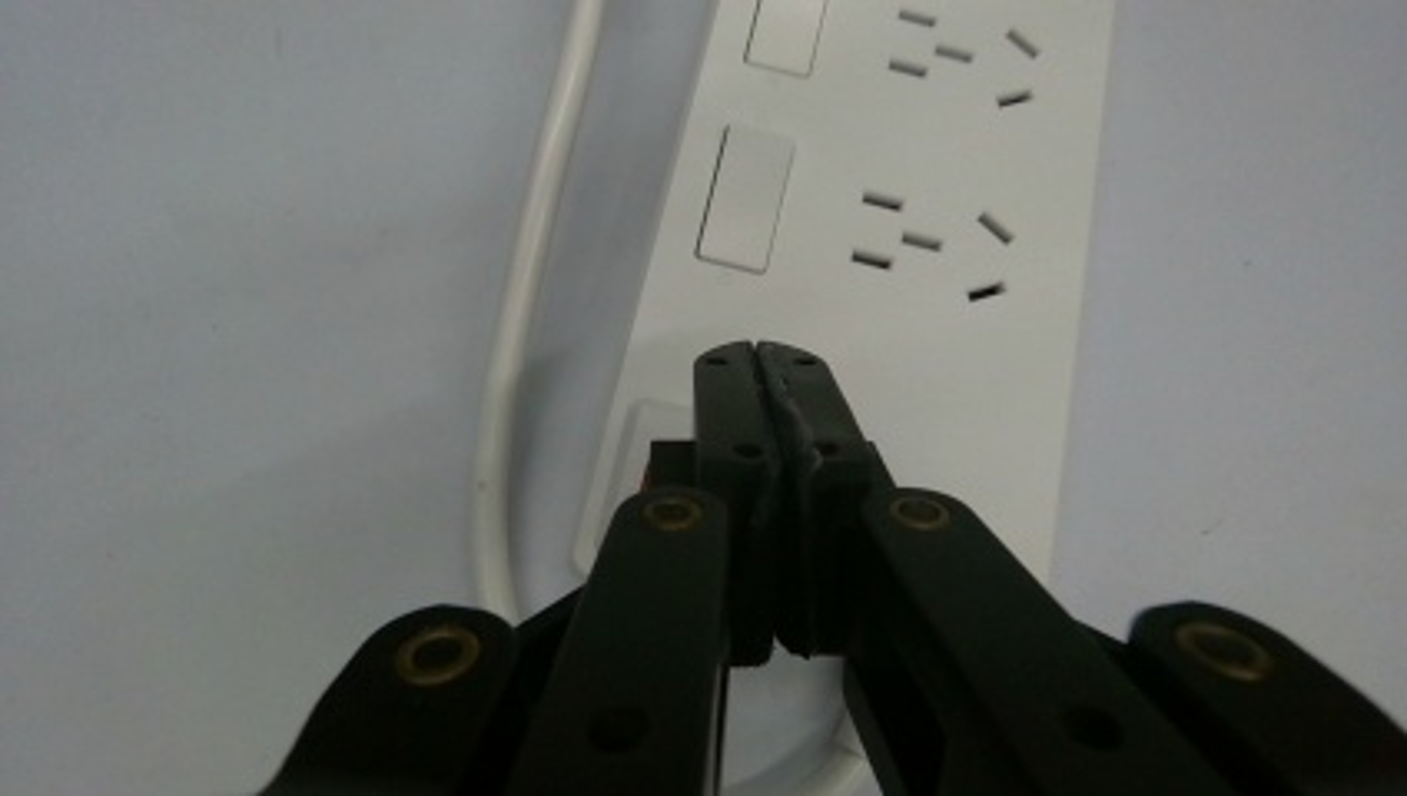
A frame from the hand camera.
Prompt: What's the camera's distance to the strip located at <927, 200>? Roughly is fine.
Response: about 144 mm

Prompt: How much is the width of the switch button located at <744, 200>? Roughly is fine.
Response: about 14 mm

Prompt: Please compute the straight-line distance between the strip located at <927, 200> and the switch button located at <744, 200>. Roughly is fine.
Response: about 37 mm

